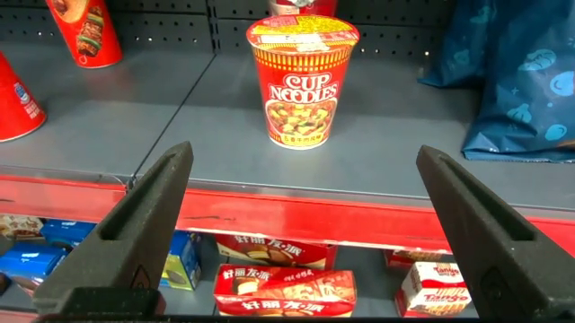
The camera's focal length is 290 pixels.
In this photo, does the spot at (202, 60) lie less than 26 inches from the point the shot was taken from? Answer: yes
Give me the range from the camera to the blue bag at pixel (517, 81). Use inches. Round it. Answer: Measured from the camera, the blue bag at pixel (517, 81) is 11 inches away.
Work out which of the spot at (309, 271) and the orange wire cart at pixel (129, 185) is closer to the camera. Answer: I don't see any orange wire cart in this image.
